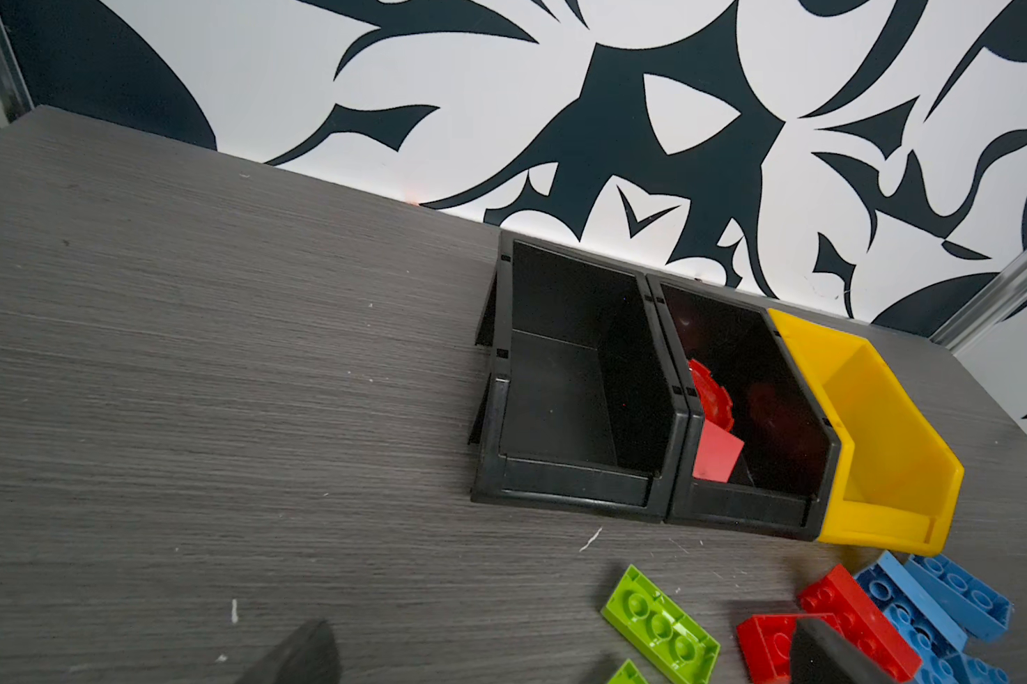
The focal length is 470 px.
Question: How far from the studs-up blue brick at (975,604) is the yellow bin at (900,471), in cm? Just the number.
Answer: 9.8

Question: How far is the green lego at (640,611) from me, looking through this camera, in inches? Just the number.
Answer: 10.6

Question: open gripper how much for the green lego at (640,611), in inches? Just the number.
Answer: 1.4

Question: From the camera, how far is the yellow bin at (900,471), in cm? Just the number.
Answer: 39.0

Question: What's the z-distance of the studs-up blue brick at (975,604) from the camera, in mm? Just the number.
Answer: 339

